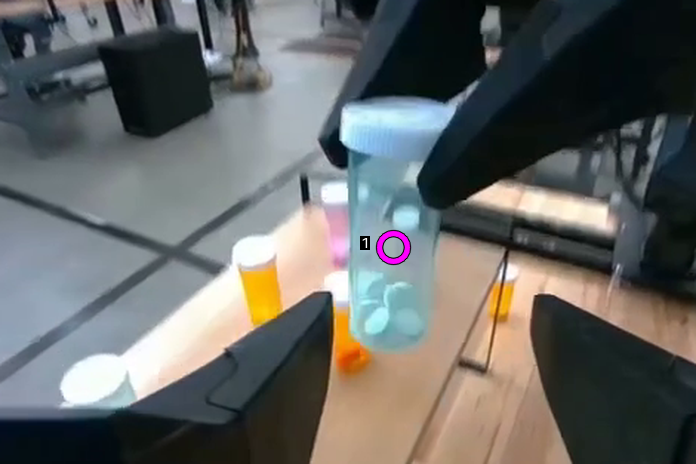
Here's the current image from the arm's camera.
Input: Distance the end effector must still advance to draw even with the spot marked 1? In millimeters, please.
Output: About 11 mm, forward only.
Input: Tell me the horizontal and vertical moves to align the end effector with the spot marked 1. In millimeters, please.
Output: 11 mm left and 13 mm up should do it.
